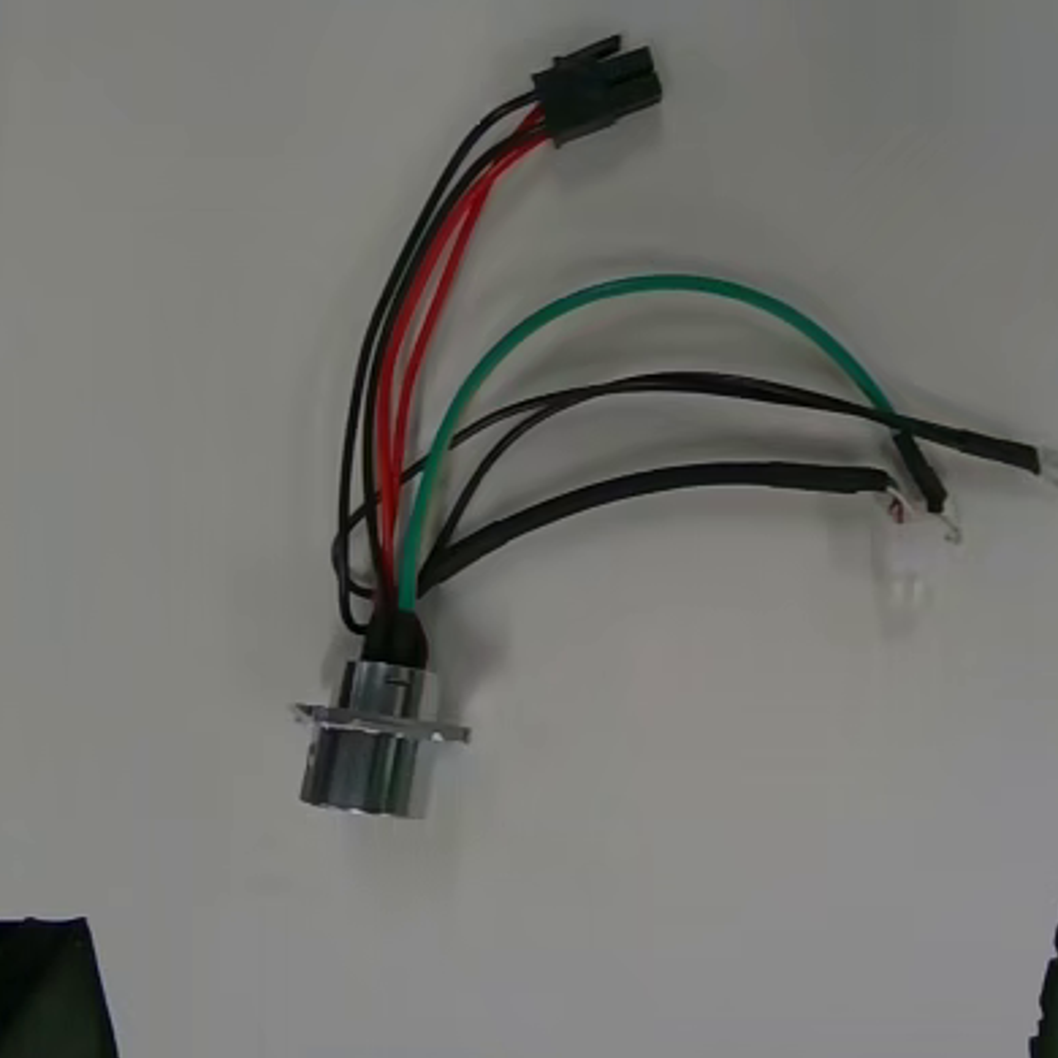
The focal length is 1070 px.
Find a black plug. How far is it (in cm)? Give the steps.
Position in the image: (598, 99)
Edge pixels: (541, 109), (655, 65)
Size in the image = sqrt((655 - 541)^2 + (109 - 65)^2) = 122 px
Real size: about 2.5 cm
Depth = focal length * real size / size in the image = 1070 * 2.5 / 122 = 21.9 cm
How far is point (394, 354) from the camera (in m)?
0.23
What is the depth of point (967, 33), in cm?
21.8
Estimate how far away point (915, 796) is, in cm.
23.2
